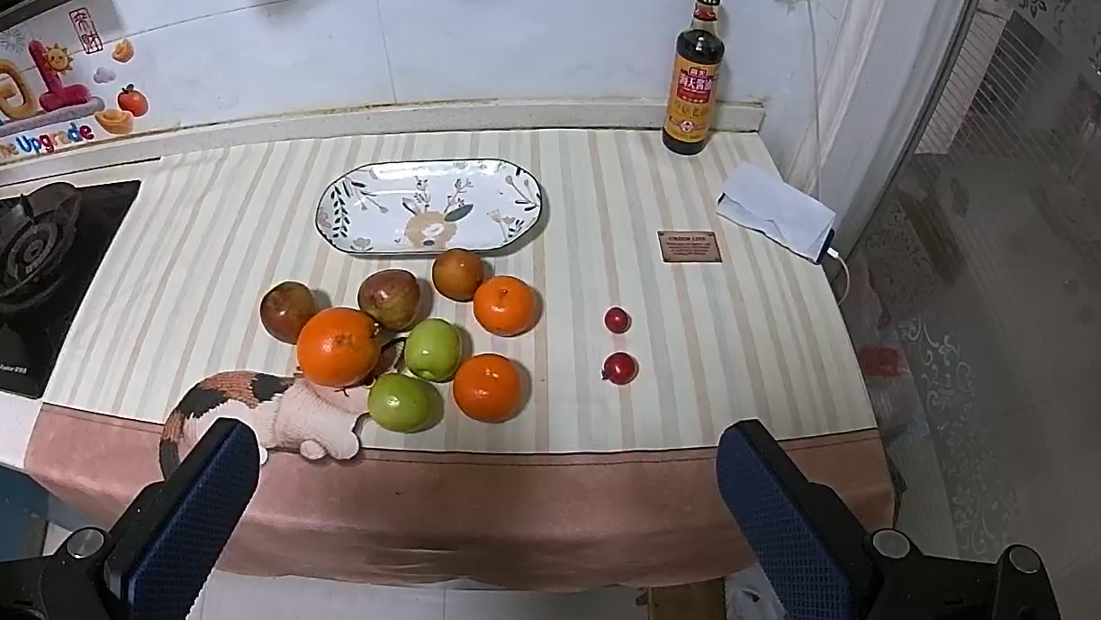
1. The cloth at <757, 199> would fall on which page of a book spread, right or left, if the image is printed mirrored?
Left.
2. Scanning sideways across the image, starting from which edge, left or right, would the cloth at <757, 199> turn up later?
Left.
